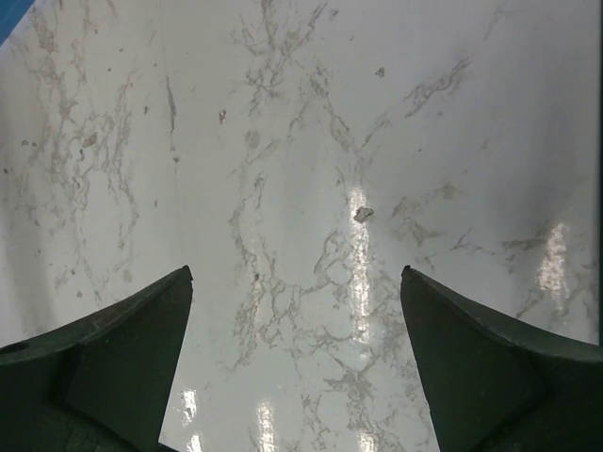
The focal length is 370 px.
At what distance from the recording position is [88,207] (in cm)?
36.8

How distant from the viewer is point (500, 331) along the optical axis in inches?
3.27

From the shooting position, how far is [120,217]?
1.128 ft

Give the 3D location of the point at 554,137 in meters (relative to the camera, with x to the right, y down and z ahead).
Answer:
(0.119, -0.042, 0.171)

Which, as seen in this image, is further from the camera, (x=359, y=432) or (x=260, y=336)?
(x=260, y=336)

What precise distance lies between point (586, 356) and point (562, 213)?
0.14 metres

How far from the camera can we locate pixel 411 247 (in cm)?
21.2

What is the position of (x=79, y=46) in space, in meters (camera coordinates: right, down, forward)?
(-0.205, -0.168, 0.340)

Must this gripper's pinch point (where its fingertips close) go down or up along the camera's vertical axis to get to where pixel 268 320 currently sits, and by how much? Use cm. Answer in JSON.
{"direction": "down", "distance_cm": 4.8}

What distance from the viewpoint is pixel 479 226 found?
0.19m

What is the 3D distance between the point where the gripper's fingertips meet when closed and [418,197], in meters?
0.10

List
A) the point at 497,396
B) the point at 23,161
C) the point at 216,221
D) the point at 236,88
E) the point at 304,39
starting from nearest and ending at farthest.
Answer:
the point at 497,396
the point at 304,39
the point at 236,88
the point at 216,221
the point at 23,161

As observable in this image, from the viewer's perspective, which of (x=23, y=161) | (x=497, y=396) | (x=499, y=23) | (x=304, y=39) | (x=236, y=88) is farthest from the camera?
(x=23, y=161)

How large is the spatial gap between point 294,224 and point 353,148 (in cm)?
6.4

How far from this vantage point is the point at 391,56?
0.665 feet

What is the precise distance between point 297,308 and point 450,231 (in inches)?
4.54

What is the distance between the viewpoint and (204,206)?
0.943ft

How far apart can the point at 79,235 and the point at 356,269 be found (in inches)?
12.08

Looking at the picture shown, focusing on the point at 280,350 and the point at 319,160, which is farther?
the point at 280,350

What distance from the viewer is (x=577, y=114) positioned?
0.17 metres

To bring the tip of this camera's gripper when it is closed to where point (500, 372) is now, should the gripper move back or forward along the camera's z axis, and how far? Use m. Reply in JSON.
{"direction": "back", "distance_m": 0.074}

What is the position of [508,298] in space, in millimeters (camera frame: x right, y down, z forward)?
(109, 37, 190)

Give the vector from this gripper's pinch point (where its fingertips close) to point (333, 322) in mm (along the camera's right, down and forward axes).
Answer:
(24, 43, 96)

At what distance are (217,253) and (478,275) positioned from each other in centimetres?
18.4

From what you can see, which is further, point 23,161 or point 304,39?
point 23,161

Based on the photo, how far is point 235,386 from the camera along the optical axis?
0.30 meters
